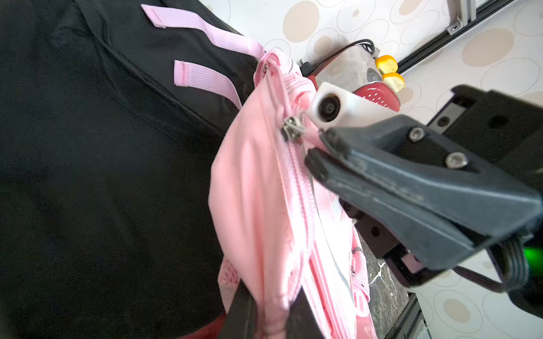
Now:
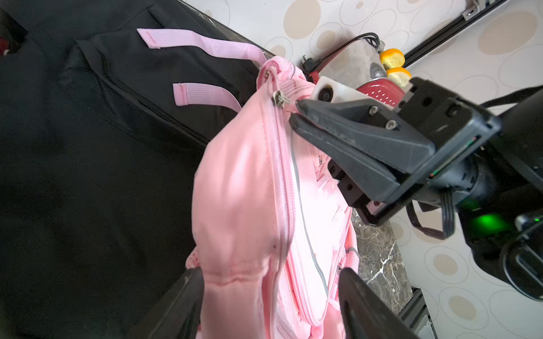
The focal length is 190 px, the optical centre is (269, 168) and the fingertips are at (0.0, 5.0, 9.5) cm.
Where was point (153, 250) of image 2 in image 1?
[156, 238]
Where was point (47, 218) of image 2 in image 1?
[35, 191]
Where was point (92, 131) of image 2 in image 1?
[87, 100]
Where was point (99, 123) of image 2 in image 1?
[95, 93]
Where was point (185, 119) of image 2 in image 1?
[187, 101]
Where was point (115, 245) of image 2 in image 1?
[115, 231]
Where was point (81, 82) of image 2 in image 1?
[76, 46]
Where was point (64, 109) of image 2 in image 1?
[55, 71]
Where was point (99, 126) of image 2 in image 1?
[95, 97]
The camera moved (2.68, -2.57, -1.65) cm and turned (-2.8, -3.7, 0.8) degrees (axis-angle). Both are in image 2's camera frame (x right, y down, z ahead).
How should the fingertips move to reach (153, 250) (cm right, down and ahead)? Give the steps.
Match in image 1: (156, 238)
Lens distortion: small
Without the rotation = (156, 238) rotated by (2.8, 3.7, -0.8) degrees = (175, 227)
Parallax in y = 227 - 250 = -23 px
Pixels from centre = 227 - 168 = 59 px
Depth = (focal length · move down - pixels from centre · move ahead) / parallax = (190 · (-2.57) - 59 · (-1.65)) / (-23) = (-488.3 - (-97.35)) / (-23) = -390.95 / (-23) = 17.0 cm
Right of the camera ≈ -10.4 cm
Down from the camera ≈ 6.9 cm
Offset = (right, down, depth) - fingertips = (-10.4, 6.9, 17.0) - (0.0, 5.0, 9.5) = (-10.4, 1.9, 7.5) cm
Between the fingers? no
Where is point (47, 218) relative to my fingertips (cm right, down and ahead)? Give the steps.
Match in image 1: (35, 191)
Lens distortion: small
Without the rotation = (35, 191) rotated by (2.8, 3.7, -0.8) degrees = (65, 183)
Parallax in y = 183 - 218 = -35 px
Pixels from centre = 183 - 168 = 15 px
Depth = (focal length · move down - pixels from centre · move ahead) / parallax = (190 · (-2.57) - 15 · (-1.65)) / (-35) = (-488.3 - (-24.75)) / (-35) = -463.55 / (-35) = 13.2 cm
Right of the camera ≈ -15.5 cm
Down from the camera ≈ 3.2 cm
Offset = (right, down, depth) - fingertips = (-15.5, 3.2, 13.2) - (0.0, 5.0, 9.5) = (-15.5, -1.8, 3.7) cm
Between the fingers? no
